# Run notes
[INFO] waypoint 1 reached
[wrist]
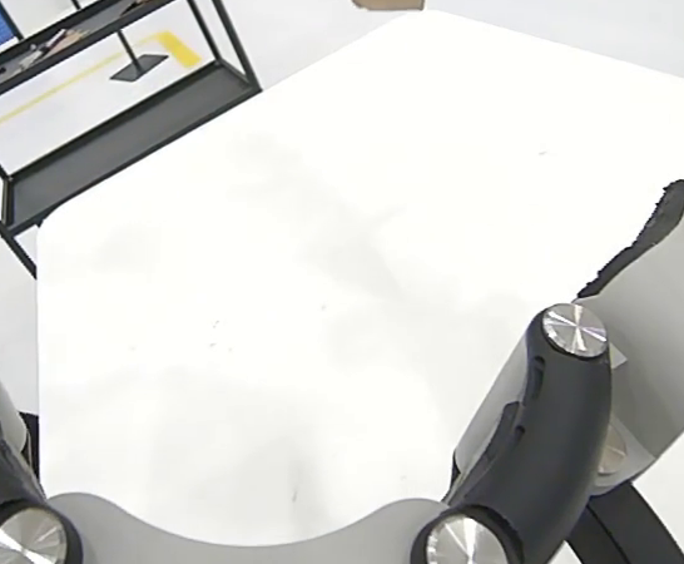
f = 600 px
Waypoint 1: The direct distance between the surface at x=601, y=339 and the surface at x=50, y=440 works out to 0.49 m.
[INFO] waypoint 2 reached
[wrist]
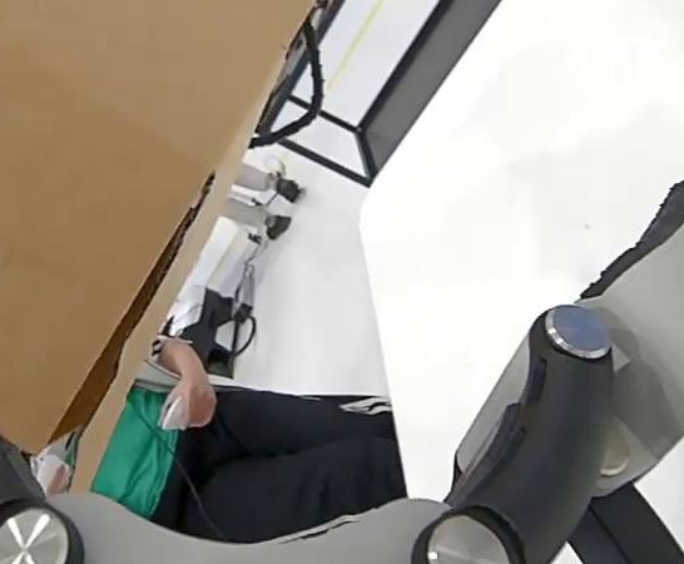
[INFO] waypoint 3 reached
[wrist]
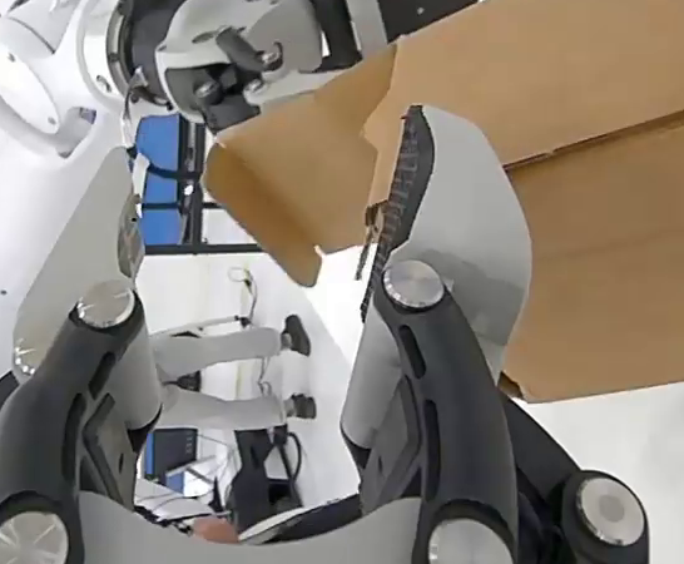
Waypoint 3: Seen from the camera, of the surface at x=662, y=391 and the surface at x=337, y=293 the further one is the surface at x=337, y=293.
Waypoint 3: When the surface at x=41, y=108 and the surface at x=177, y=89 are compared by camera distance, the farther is the surface at x=41, y=108.
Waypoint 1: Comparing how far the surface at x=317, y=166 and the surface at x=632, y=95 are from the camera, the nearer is the surface at x=632, y=95.
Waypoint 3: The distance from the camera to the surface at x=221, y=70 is 0.24 m.
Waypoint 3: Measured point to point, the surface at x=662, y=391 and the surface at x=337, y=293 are 0.36 m apart.
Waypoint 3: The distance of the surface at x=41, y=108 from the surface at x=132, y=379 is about 0.31 m.
